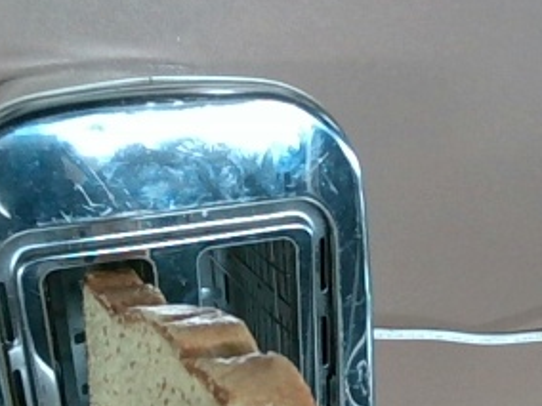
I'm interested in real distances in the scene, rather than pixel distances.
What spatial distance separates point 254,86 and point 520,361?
1.247ft

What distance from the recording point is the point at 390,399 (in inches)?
20.33

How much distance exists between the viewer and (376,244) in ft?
1.602

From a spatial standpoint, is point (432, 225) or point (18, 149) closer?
point (18, 149)

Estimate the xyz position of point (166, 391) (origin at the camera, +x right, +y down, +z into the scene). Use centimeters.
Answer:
(-2.5, 4.6, 17.9)

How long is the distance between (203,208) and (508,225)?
0.326 meters

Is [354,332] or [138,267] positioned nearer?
[138,267]

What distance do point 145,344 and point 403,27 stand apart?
32.8cm

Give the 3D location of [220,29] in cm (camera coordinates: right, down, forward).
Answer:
(-2.8, -9.7, 43.0)

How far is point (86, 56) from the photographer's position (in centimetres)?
41.1

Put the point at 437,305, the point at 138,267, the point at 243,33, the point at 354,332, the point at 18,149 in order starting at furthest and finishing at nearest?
1. the point at 437,305
2. the point at 243,33
3. the point at 354,332
4. the point at 138,267
5. the point at 18,149

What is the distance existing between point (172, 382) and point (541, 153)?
16.08 inches

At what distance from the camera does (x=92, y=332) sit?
9.51 inches

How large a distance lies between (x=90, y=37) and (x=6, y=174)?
191 mm

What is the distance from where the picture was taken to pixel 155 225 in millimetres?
251

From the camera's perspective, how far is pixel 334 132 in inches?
10.67

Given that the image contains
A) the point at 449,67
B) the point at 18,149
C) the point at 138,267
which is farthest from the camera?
the point at 449,67

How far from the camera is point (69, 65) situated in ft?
1.345

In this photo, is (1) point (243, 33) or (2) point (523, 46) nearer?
(1) point (243, 33)

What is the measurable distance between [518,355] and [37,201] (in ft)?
1.375

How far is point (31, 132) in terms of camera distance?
0.239 m

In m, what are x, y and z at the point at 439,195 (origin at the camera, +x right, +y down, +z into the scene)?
(0.114, -0.005, 0.496)

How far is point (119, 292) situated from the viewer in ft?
0.778
